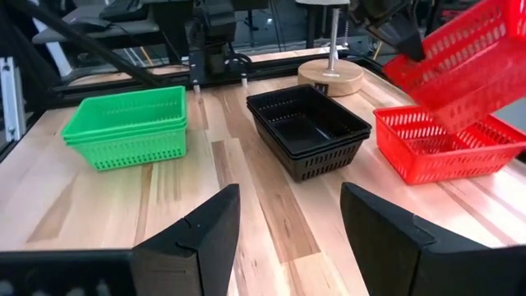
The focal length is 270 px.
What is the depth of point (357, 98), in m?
0.53
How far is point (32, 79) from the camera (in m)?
0.50
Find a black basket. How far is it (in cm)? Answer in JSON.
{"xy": [313, 132], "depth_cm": 42.0}
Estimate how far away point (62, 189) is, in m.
0.35
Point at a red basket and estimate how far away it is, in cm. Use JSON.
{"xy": [466, 81], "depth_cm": 28.7}
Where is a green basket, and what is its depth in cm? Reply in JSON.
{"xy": [125, 112], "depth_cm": 43.2}
